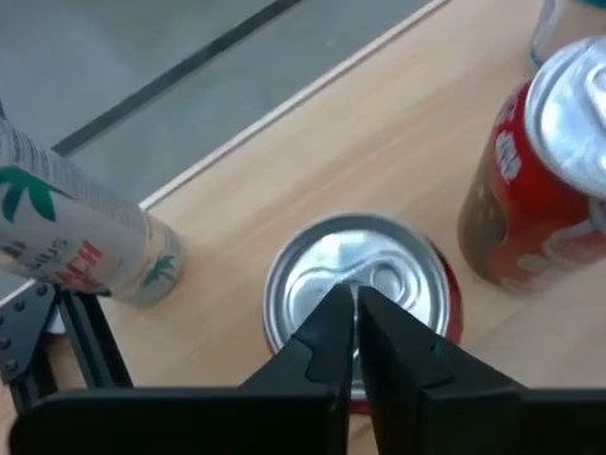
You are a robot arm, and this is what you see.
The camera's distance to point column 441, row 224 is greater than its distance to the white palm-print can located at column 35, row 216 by 81 mm.
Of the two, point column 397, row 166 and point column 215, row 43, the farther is point column 215, row 43.
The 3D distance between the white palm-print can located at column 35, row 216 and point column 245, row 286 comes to 125 mm.
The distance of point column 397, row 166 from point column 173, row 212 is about 156 mm.
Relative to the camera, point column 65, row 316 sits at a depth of 305 mm.
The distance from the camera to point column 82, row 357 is 293 mm.
